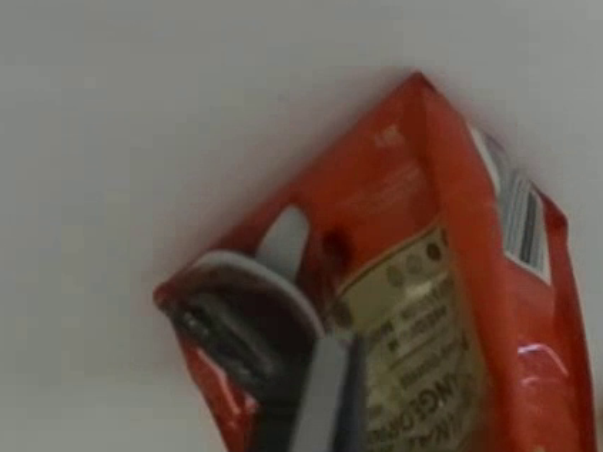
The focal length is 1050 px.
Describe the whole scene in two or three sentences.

A glossy red-orange packet lies on a plain, pale surface, with a beige panel of dark printed text on its front and a barcode on its side. A dark and grey gripper reaches in from the bottom edge and overlaps the left part of the packet. The image is somewhat blurry, and most of the surface around the packet is empty.

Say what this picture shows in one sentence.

A gripper is at a shiny red-orange packet with a beige printed label and a barcode, lying on a pale surface.

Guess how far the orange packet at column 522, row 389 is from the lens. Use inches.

8.7

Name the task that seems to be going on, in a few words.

Gripping or picking up a packet

